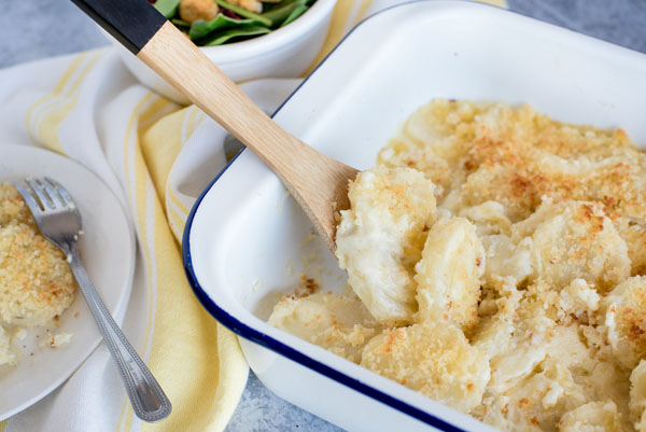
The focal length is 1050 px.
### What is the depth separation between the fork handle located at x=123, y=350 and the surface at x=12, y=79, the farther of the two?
180mm.

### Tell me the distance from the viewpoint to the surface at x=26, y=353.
644mm.

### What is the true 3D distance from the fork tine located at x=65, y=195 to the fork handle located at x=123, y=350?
136mm.

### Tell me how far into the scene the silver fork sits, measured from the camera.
682mm.

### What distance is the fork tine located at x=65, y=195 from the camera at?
700mm.

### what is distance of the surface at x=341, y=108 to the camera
671mm.

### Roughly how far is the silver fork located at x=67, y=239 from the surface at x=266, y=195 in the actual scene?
151mm.

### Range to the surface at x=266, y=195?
617mm.

